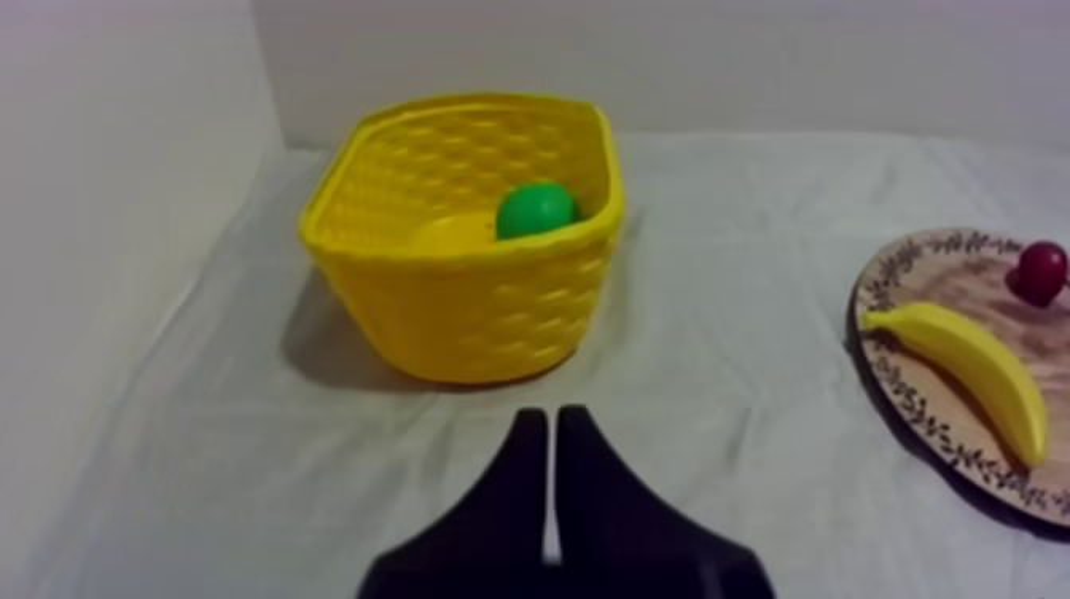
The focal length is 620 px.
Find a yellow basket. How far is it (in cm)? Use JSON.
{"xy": [460, 287], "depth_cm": 32.1}
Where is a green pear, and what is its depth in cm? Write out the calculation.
Pixel: (535, 209)
Edges: (496, 216), (575, 201)
Apparent size = sqrt((575 - 496)**2 + (216 - 201)**2) = 80 px
Physical size ~ 5.9 cm
Depth = focal length * physical size / apparent size = 620 * 5.9 / 80 = 45.7 cm
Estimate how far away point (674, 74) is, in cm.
63.3
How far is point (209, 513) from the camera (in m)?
0.318
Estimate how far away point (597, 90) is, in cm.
65.0
